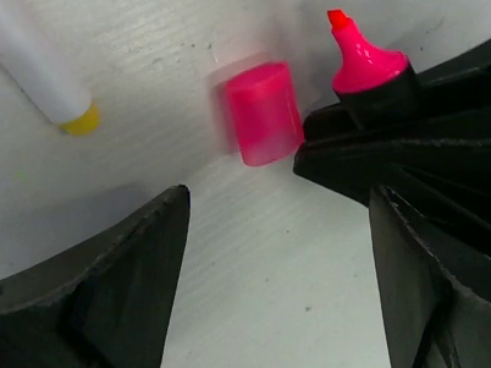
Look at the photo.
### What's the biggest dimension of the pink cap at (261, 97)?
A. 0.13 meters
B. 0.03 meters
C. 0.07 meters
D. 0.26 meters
B. 0.03 meters

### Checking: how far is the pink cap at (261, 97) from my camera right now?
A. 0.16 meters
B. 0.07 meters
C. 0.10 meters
A. 0.16 meters

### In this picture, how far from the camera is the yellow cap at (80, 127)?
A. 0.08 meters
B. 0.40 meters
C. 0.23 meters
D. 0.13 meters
D. 0.13 meters

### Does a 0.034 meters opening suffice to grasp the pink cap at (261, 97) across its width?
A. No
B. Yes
B. Yes

